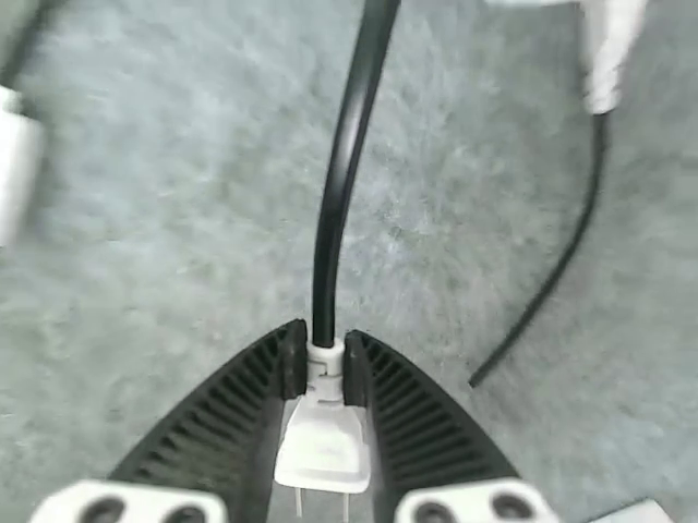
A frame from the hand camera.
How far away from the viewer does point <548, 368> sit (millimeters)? Estimated at 228mm.
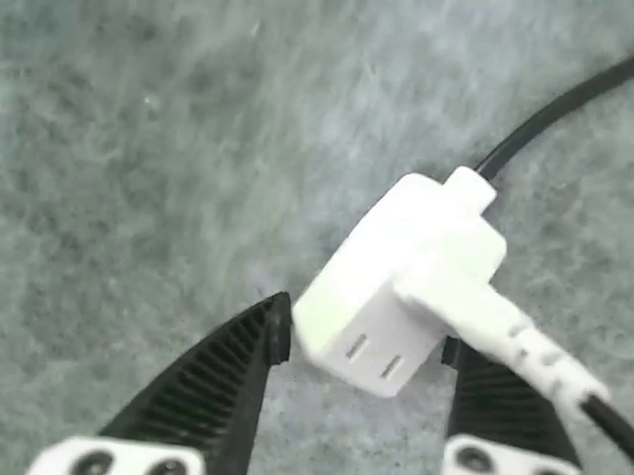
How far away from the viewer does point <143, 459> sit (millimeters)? Estimated at 70mm.
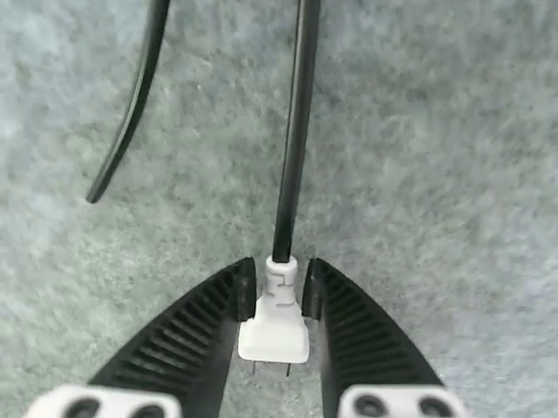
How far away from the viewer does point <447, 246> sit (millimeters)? Estimated at 129mm.
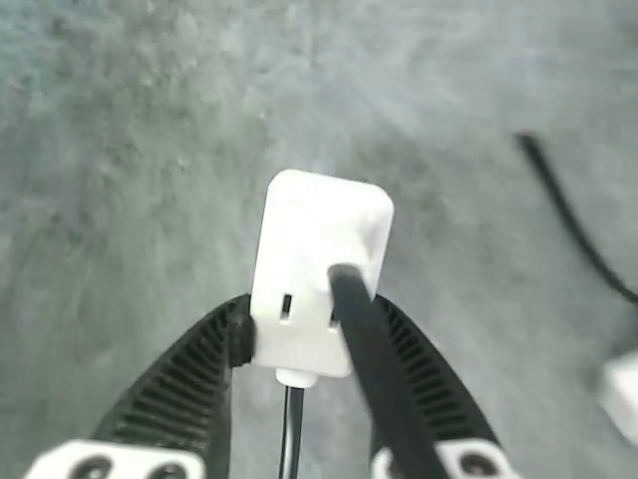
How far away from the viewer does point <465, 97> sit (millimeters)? Estimated at 143mm.
